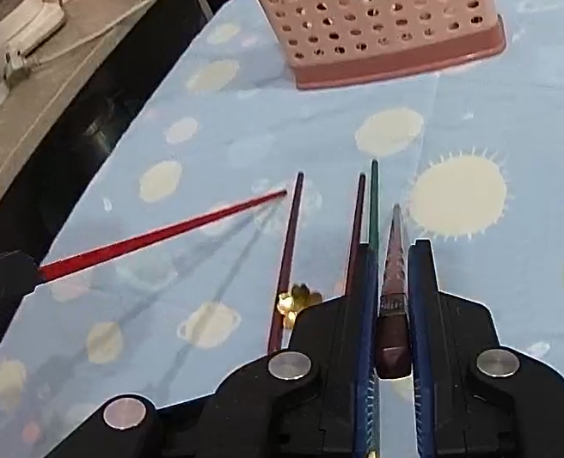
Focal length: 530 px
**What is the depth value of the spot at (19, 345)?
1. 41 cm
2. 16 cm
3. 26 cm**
1.

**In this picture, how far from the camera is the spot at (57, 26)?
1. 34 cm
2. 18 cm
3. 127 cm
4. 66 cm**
4.

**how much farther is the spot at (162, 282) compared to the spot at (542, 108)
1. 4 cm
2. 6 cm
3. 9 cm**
2.

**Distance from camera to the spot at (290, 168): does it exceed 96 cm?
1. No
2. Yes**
1.

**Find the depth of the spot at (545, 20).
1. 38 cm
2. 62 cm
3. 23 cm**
1.

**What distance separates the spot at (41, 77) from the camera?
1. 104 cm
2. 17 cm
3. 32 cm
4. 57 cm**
4.

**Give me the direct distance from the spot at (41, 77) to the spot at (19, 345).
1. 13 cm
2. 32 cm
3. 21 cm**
2.

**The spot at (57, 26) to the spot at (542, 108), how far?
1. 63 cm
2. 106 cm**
1.

